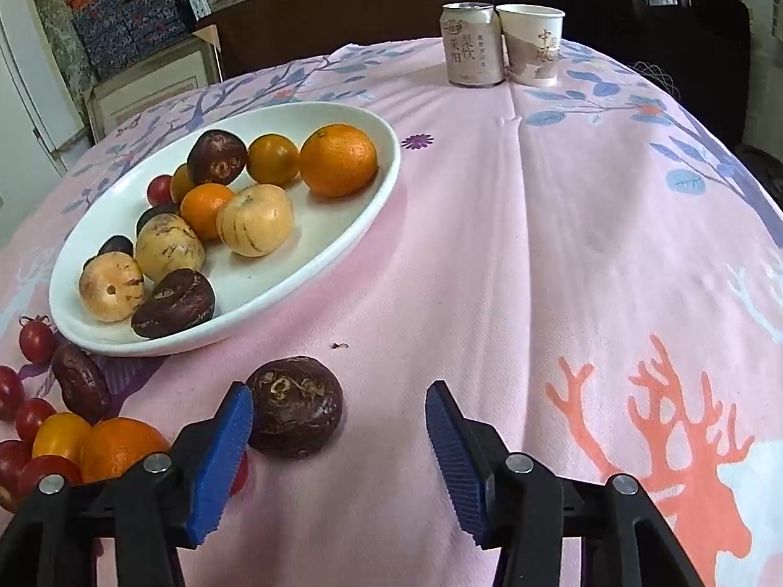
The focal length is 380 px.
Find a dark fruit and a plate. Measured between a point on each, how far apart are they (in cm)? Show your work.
Dark fruit: pixel (294, 406), depth ≈ 13.2 cm
Plate: pixel (338, 242), depth ≈ 16.0 cm
Offset across the image ≈ 6.4 cm
Depth offset = 16.0 − 13.2 = 2.8 cm
Distance = √(offset across the image² + depth offset²) = √(6.4² + 2.8²) = 7.0 cm
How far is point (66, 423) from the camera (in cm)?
13.9
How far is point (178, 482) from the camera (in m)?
0.072
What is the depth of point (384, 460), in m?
0.127
